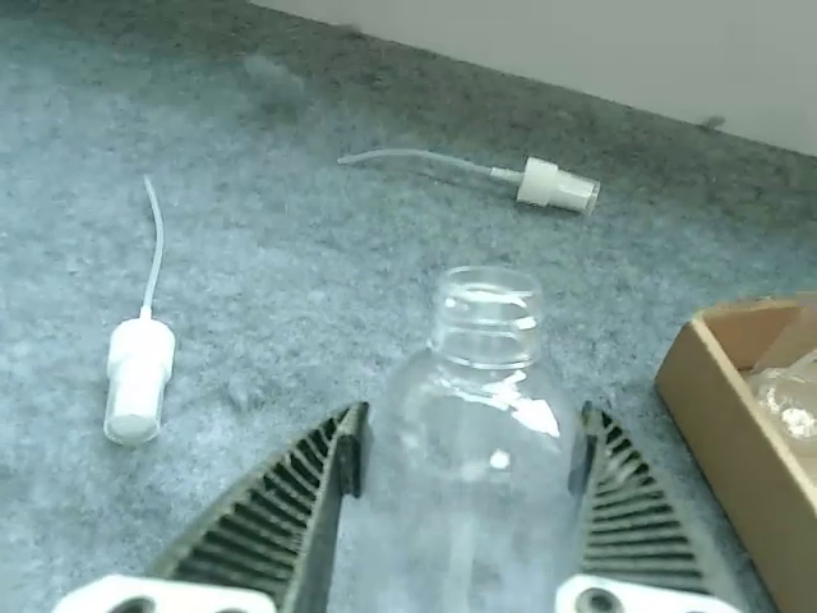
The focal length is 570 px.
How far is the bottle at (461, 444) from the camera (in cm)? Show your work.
Physical size: about 4.3 cm
Edge pixels: (369, 432), (586, 461)
Size in the image = sqrt((586 - 369)^2 + (461 - 432)^2) = 219 px
Depth = focal length * physical size / size in the image = 570 * 4.3 / 219 = 11.2 cm
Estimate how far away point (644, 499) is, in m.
0.095
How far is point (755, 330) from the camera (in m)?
0.232
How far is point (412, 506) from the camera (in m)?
0.110
